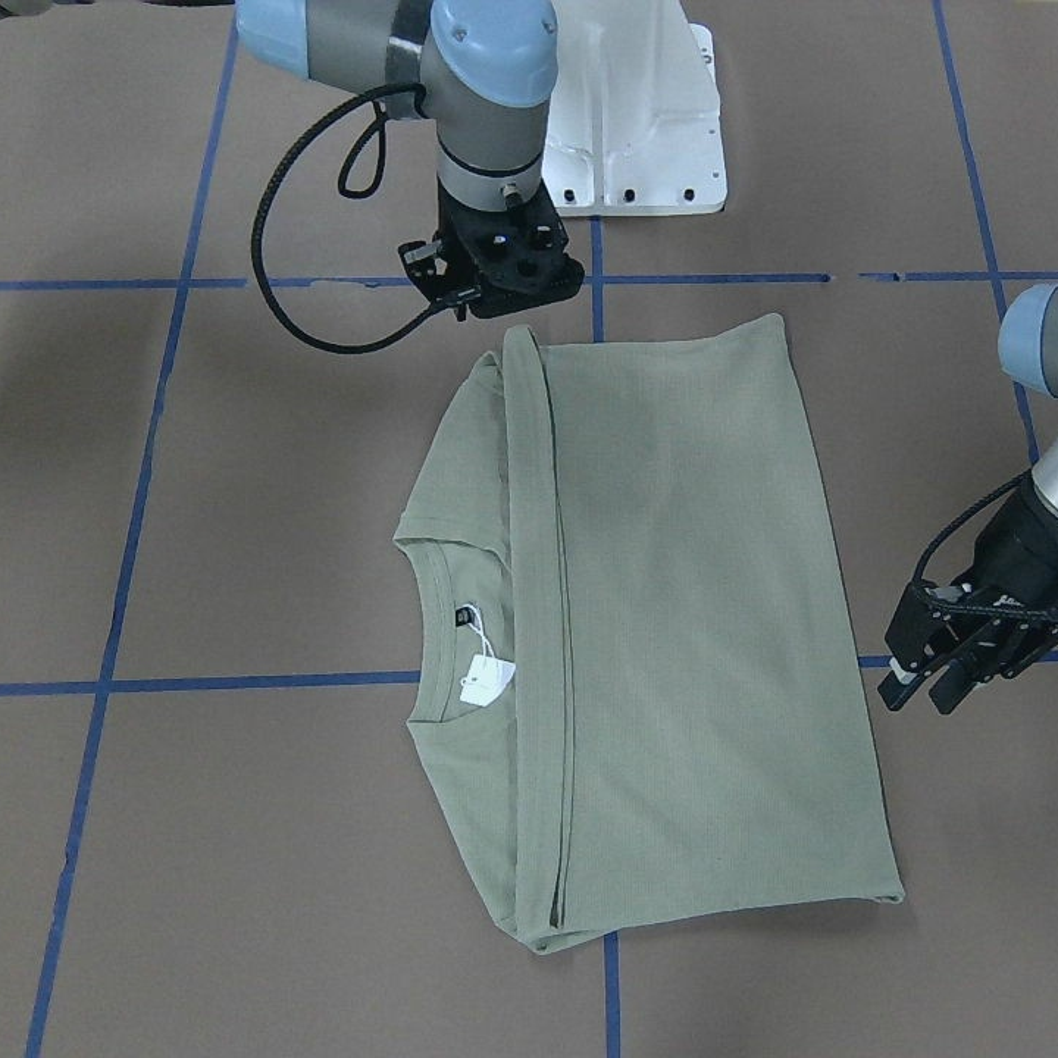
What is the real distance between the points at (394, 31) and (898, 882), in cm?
66.5
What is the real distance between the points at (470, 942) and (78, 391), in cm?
60.7
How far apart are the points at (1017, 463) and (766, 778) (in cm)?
38.4
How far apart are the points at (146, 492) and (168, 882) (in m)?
0.332
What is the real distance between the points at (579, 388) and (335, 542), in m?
0.255
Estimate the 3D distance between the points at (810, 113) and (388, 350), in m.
0.534
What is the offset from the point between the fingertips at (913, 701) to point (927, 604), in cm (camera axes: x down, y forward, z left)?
-7.4, -8.8, 1.2
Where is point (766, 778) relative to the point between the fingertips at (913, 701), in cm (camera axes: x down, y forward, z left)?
7.1, 7.2, 9.7
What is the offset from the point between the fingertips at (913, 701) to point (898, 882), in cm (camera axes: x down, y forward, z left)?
13.8, 3.1, 0.4
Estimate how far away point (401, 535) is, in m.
0.870
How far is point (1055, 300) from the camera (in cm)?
71.2
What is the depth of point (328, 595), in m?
0.851
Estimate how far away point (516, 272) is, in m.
0.727
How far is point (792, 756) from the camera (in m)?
0.800
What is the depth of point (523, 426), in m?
0.909
